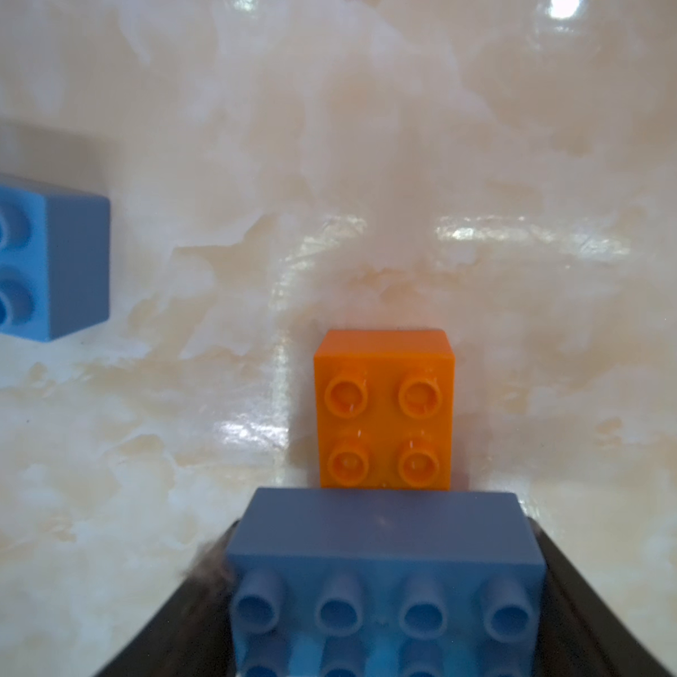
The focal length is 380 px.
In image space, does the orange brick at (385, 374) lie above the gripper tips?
Yes.

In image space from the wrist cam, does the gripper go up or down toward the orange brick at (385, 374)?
Move the hand up.

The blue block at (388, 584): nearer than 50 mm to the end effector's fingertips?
Yes

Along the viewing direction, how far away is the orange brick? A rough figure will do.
It's 79 mm away.

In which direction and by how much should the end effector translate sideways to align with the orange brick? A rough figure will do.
Probably 2 mm to the right.

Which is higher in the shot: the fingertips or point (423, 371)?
In the shot, point (423, 371) appears higher than the fingertips.

